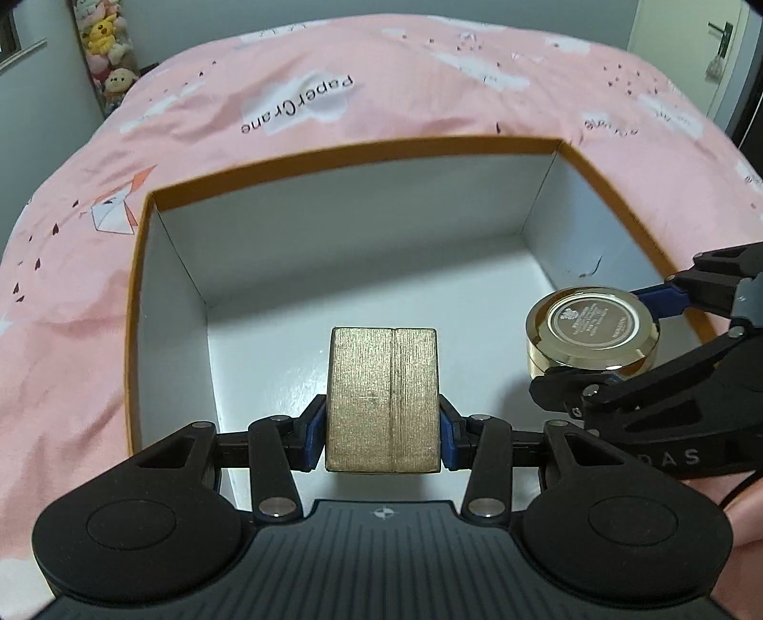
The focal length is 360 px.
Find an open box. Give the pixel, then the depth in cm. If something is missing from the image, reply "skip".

(143, 267), 14.8 cm

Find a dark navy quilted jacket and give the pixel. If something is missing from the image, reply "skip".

skip

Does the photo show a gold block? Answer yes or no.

Yes.

